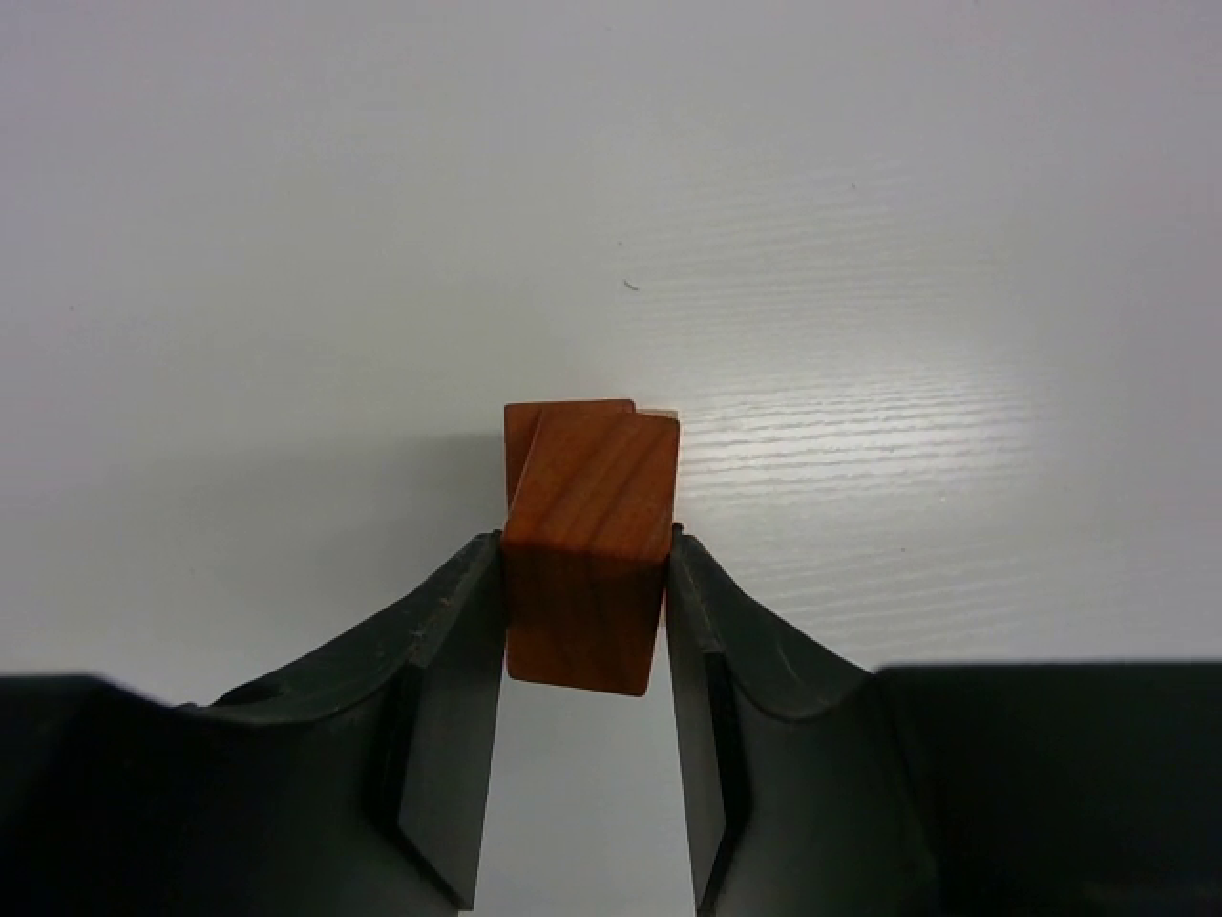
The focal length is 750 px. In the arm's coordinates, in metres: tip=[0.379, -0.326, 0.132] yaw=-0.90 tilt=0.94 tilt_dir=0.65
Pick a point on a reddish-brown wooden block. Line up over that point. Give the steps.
Reddish-brown wooden block: pixel (592, 545)
Spot straight below the gripper: (584, 552)
Error right in the picture ≈ 0.001 m
Error up in the picture ≈ 0.002 m
Picture right, in the arm's axes = (cos(yaw), sin(yaw)) = (cos(-0.90), sin(-0.90)) = (0.622, -0.783)
Picture up, in the arm's axes = (-sin(yaw), cos(yaw)) = (0.783, 0.622)
Move = error right × picture right + error up × picture up = 0.001 × (0.622, -0.783) + 0.002 × (0.783, 0.622) = (0.002, 0.000) m
Goal = tip + move = (0.379, -0.326) + (0.002, 0.000) = (0.381, -0.326) m
Distance to move = √(0.002² + 0.000²) = 0.002 m
Lined up before the move (within 0.02 m)? 0.002 < 0.02, so yes
